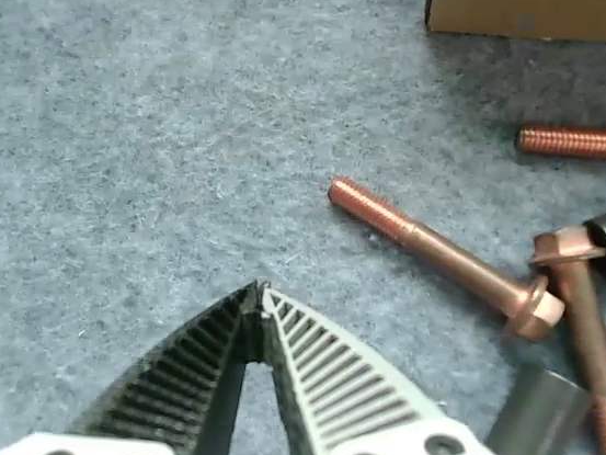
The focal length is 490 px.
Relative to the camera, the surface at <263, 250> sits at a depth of 164 millimetres.
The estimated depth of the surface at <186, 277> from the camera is 165 millimetres.
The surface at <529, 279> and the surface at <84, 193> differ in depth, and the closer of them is the surface at <529, 279>.
